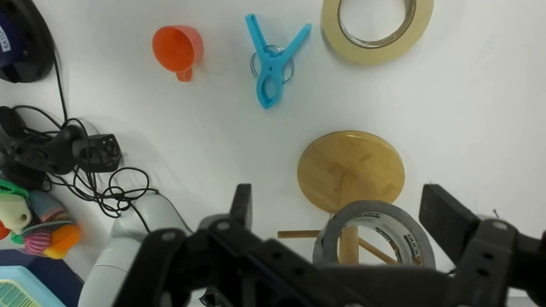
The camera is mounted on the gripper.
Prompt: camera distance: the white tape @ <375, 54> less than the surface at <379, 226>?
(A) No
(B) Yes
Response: A

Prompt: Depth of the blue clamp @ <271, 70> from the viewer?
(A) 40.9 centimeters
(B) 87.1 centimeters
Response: A

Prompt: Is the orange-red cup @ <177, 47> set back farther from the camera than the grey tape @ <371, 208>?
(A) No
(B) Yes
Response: B

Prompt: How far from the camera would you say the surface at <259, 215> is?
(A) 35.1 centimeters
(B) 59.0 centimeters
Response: B

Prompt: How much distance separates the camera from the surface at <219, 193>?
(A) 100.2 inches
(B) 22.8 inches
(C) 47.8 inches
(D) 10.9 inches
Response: B

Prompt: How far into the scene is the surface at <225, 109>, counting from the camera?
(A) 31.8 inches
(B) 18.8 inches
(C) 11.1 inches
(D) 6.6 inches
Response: B

